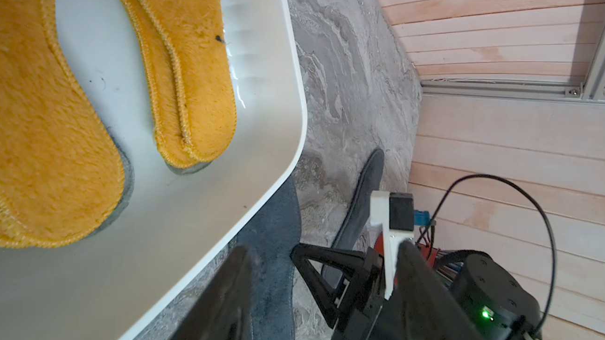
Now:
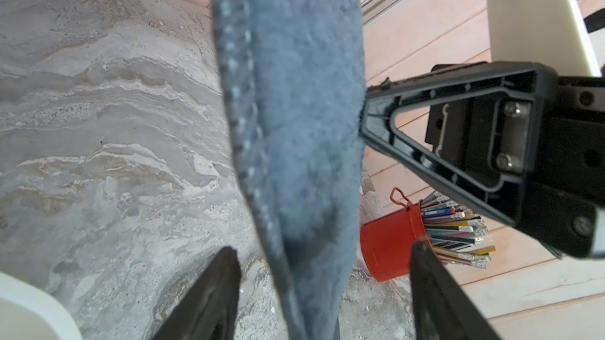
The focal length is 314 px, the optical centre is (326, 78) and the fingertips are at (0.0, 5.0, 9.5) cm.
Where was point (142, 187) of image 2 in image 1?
[313, 90]
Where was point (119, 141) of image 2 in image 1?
[318, 57]
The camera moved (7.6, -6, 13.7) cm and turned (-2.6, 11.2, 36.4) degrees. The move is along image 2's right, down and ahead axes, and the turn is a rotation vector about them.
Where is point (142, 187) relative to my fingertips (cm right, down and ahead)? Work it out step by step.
Match in image 1: (313, 90)
Lens distortion: small
Without the rotation = (313, 90) rotated by (2.6, -11.2, -36.4) degrees = (260, 101)
Shift in x = 260 − 142 = 118 px
Pixels from centre = 260 − 326 = -66 px
Depth = (focal length × move right − pixels from centre × move ahead) ÷ shift = (314 × 7.6 − (-66) × 13.7) ÷ 118 = (2386.4 − (-904.2)) ÷ 118 = 3290.6 ÷ 118 = 27.9 cm
Right of the camera ≈ -16.3 cm
Down from the camera ≈ 9.0 cm
From the fingertips = (right, down, depth) − fingertips = (-16.3, 9.0, 27.9) − (0.0, 5.0, 9.5) = (-16.3, 4.0, 18.4) cm
Would closing now pinch that exact spot? no
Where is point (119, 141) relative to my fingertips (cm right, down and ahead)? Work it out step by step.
Match in image 1: (318, 57)
Lens distortion: small
Without the rotation = (318, 57) rotated by (2.6, -11.2, -36.4) degrees = (244, 71)
Shift in x = 244 − 119 = 125 px
Pixels from centre = 244 − 326 = -82 px
Depth = (focal length × move right − pixels from centre × move ahead) ÷ shift = (314 × 7.6 − (-82) × 13.7) ÷ 125 = (2386.4 − (-1123.4)) ÷ 125 = 3509.8 ÷ 125 = 28.1 cm
Right of the camera ≈ -18.5 cm
Down from the camera ≈ 5.2 cm
From the fingertips = (right, down, depth) − fingertips = (-18.5, 5.2, 28.1) − (0.0, 5.0, 9.5) = (-18.5, 0.2, 18.6) cm
Would closing now pinch that exact spot? no
